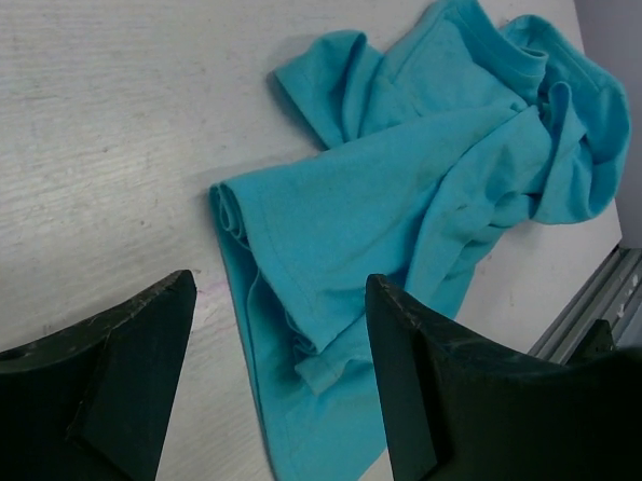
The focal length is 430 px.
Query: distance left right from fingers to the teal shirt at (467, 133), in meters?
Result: Right: 0.123 meters
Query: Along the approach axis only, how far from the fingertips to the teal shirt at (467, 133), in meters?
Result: 0.154 meters
